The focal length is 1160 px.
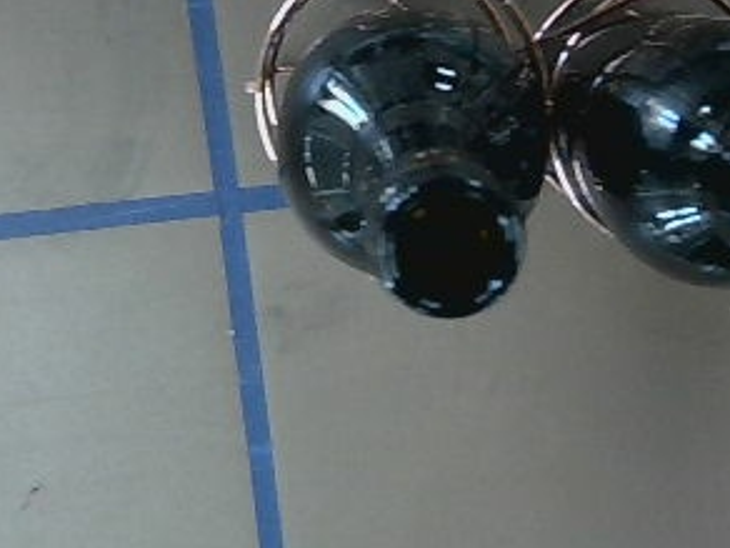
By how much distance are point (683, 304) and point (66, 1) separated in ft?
0.89

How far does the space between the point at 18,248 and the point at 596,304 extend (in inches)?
9.12

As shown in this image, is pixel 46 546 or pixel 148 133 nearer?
pixel 148 133

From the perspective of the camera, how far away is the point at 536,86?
289mm

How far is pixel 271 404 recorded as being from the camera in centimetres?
47.9

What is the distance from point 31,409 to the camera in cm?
47.8

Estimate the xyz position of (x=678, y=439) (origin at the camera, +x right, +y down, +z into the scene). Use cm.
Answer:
(13.2, 6.9, 48.5)

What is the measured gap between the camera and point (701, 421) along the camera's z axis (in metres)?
0.48

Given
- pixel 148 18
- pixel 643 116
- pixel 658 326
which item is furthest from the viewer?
pixel 658 326

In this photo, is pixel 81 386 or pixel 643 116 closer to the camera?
pixel 643 116

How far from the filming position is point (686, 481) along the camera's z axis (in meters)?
0.49

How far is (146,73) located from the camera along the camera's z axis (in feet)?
1.46

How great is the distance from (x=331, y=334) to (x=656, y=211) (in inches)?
8.19

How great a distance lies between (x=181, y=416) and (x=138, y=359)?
0.03m

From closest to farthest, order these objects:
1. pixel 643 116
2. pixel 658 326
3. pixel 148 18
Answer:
1. pixel 643 116
2. pixel 148 18
3. pixel 658 326

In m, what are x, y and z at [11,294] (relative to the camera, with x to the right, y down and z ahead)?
(-0.140, 0.007, 0.467)

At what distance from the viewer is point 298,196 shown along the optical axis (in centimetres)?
30.9

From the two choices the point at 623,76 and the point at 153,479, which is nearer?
the point at 623,76

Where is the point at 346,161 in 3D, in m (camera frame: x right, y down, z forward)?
(-0.005, -0.028, 0.288)

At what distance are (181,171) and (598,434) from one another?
0.664 feet

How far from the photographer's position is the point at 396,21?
0.975ft

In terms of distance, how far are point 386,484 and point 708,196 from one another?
0.825 ft

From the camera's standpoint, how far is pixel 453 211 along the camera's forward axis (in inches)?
8.03
